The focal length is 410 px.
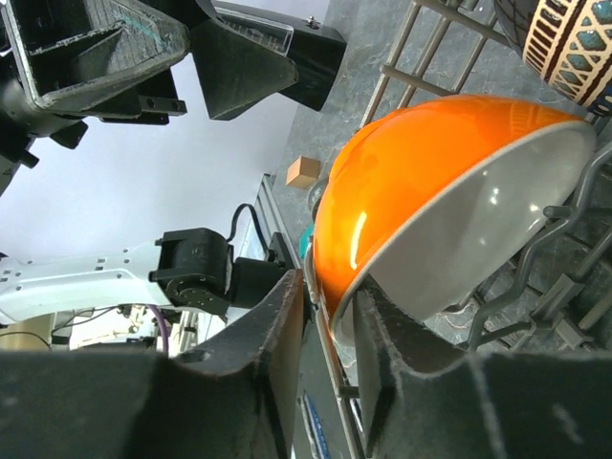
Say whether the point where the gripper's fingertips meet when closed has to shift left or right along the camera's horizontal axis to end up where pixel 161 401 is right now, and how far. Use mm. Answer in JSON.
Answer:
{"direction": "left", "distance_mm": 19}

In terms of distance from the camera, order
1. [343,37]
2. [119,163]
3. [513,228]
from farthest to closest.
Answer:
[119,163]
[343,37]
[513,228]

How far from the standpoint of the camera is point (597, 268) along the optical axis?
0.158 m

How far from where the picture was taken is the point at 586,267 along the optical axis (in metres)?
0.160

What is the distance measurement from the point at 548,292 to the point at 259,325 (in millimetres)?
146

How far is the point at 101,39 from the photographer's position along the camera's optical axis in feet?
0.644

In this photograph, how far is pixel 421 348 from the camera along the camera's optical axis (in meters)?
0.077

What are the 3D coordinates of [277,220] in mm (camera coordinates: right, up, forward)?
(-42, 14, 638)

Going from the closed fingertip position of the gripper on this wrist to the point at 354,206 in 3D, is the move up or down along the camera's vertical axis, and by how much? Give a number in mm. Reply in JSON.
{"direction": "up", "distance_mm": 25}

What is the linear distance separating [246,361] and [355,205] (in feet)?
0.234

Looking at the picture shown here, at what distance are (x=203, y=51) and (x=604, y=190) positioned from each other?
0.248 metres

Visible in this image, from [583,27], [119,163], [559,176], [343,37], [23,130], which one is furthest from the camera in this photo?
[119,163]

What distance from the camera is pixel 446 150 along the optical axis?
0.119m

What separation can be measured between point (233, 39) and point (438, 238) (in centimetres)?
18.6

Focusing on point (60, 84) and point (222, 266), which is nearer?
point (60, 84)

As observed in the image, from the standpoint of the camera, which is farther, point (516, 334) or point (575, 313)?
point (516, 334)

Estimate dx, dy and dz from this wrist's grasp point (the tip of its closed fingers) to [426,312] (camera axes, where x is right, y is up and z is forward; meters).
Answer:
(0.047, -0.020, 0.034)

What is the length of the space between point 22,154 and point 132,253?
6.99 inches

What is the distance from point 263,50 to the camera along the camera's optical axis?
260 millimetres

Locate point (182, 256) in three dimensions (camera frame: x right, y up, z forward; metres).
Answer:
(-0.135, -0.030, 0.463)

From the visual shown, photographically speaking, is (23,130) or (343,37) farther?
(343,37)

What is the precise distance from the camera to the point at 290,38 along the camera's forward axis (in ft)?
1.615

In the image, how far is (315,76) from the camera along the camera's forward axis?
20.26 inches

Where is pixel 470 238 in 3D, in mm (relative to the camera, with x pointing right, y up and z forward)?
(74, -4, 181)

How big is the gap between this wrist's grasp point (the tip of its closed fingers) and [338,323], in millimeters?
18

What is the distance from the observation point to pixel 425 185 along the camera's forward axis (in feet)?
0.385

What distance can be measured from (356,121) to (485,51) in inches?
7.25
